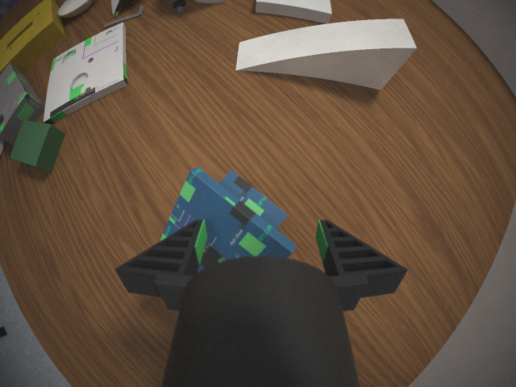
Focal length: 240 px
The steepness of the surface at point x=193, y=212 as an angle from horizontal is 40°.
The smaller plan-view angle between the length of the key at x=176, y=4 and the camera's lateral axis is 75°.
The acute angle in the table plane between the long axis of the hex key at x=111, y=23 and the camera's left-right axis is 10°.
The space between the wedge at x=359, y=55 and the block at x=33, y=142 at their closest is 9 in.
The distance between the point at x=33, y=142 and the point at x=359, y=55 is 15 in.
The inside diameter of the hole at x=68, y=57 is 1 in.
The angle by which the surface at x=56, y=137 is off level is 90°.
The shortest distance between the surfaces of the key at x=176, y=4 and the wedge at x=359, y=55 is 5 in.
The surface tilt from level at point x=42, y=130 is 0°.
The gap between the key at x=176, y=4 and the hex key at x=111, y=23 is 2 in.
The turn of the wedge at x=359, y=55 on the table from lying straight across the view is 3°.
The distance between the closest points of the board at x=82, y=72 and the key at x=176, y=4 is 3 in.
